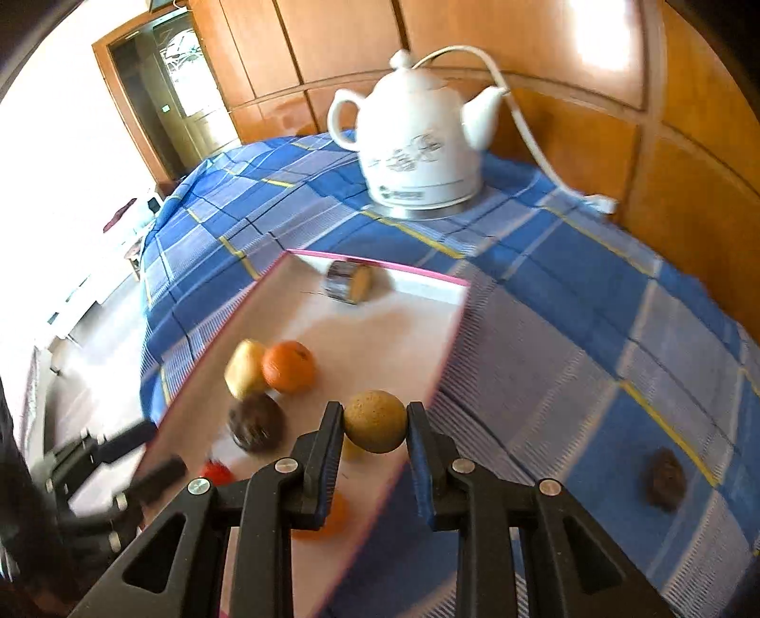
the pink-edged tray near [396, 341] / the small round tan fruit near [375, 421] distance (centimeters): 13
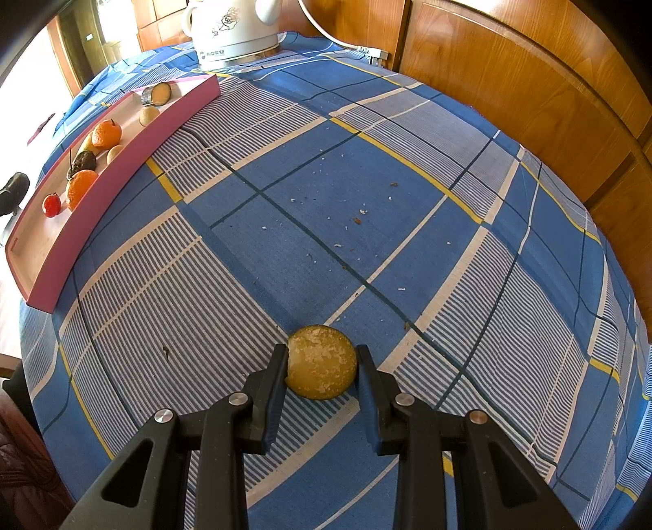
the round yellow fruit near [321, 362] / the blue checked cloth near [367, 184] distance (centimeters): 13
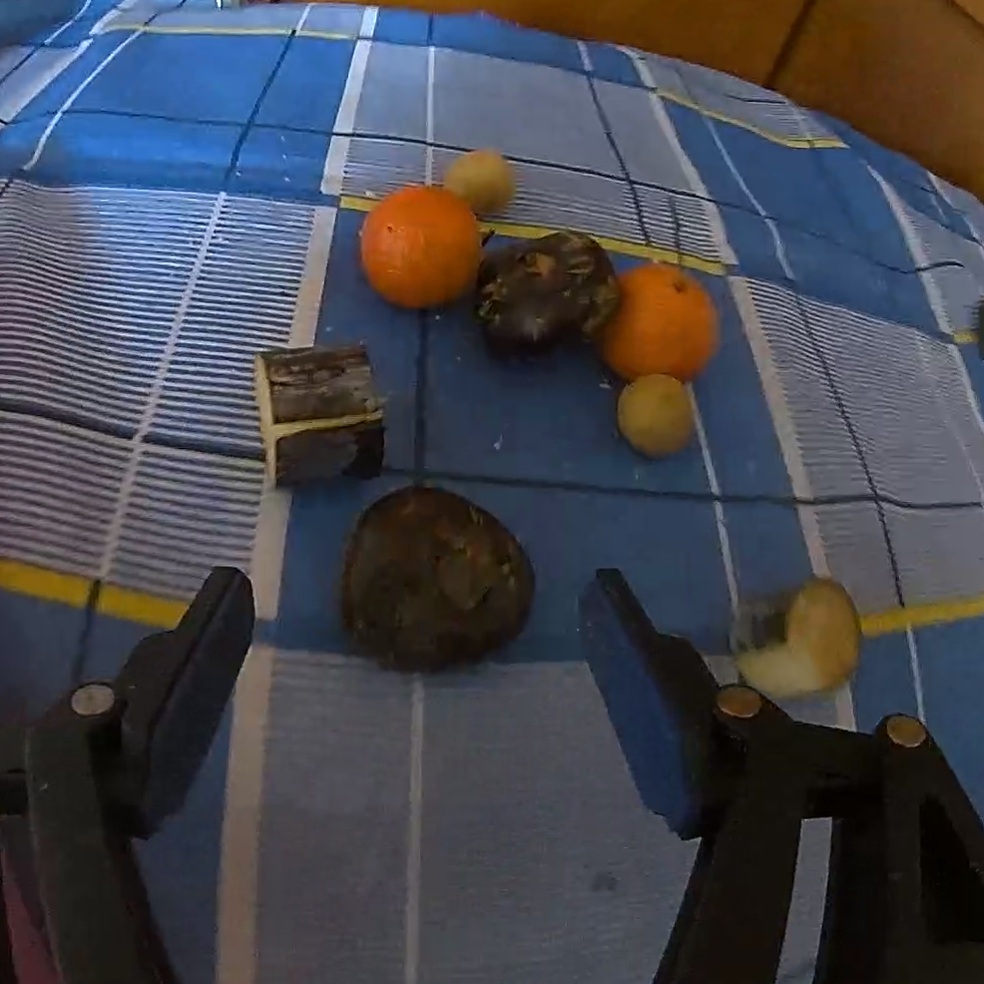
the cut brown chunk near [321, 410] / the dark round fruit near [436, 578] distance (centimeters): 4
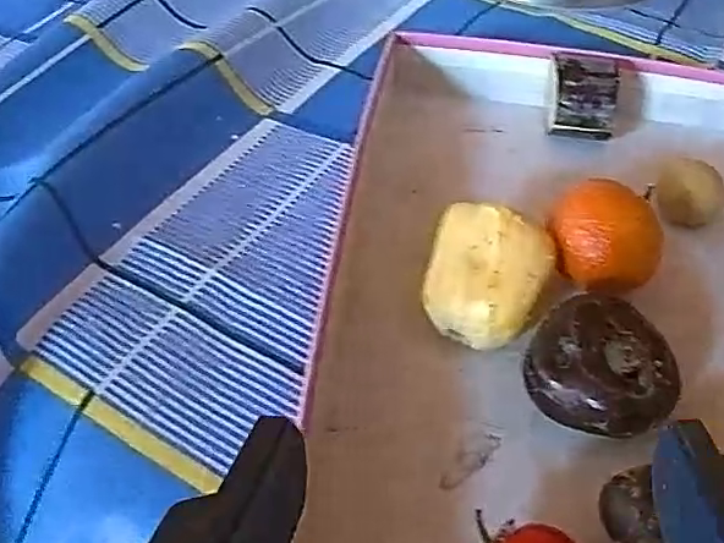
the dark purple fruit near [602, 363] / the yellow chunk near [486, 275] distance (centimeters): 4
